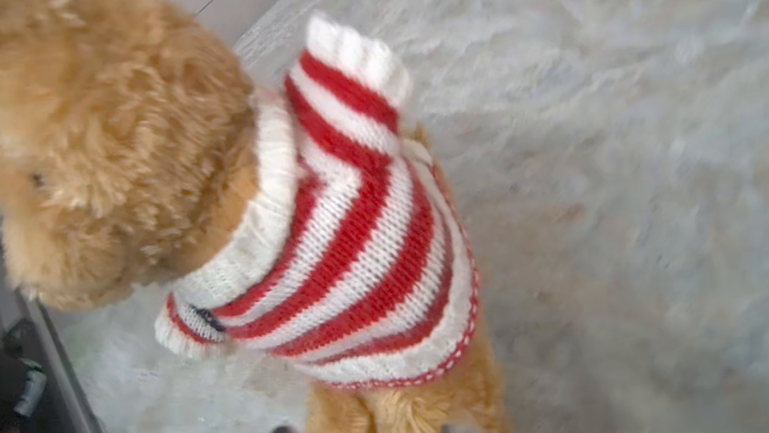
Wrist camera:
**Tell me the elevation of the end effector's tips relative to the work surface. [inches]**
7.5 inches

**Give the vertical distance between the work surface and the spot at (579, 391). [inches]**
0.0 inches

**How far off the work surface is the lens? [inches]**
11.2 inches

